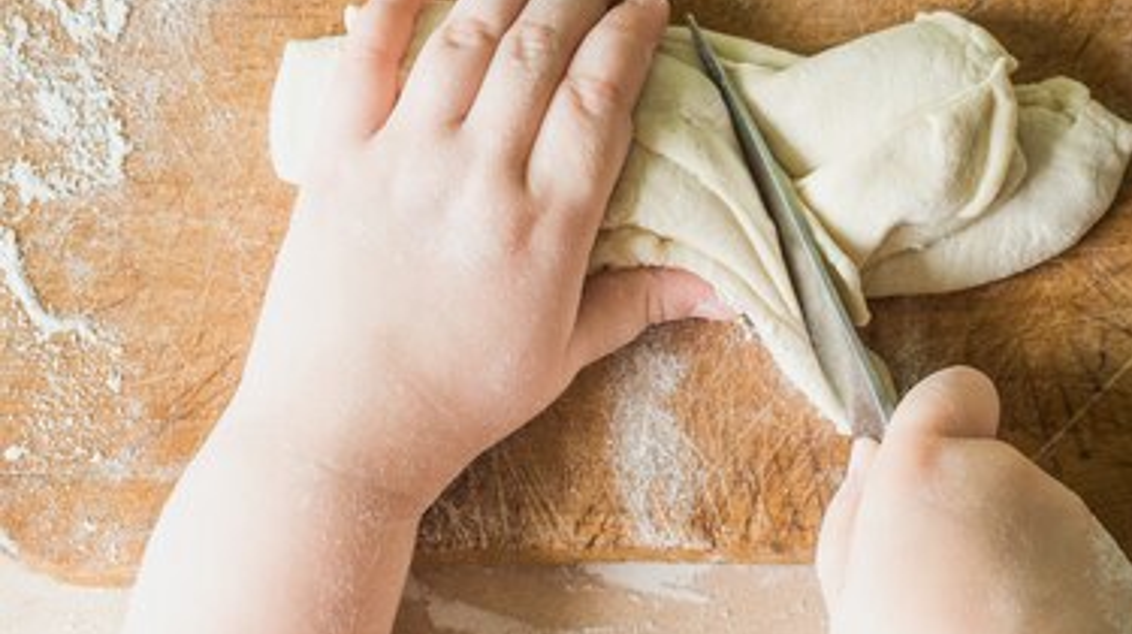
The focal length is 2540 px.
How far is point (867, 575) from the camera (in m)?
0.51
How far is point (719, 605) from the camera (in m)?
0.60
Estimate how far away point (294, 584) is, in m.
0.56
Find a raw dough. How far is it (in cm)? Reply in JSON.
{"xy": [852, 161], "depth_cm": 55.3}
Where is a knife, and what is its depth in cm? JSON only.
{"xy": [807, 267], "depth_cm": 55.2}
